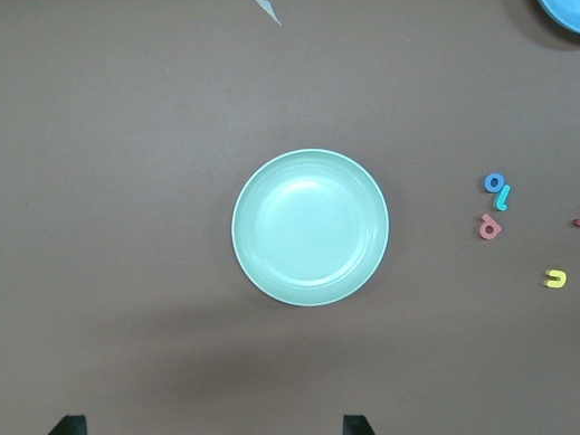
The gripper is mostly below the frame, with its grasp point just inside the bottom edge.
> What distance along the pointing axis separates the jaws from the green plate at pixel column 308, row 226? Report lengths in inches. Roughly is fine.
Approx. 16 inches.
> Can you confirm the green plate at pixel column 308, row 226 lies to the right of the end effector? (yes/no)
yes
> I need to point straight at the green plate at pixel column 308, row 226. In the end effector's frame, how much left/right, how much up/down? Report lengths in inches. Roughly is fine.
Right by 4 inches, then up by 3 inches.
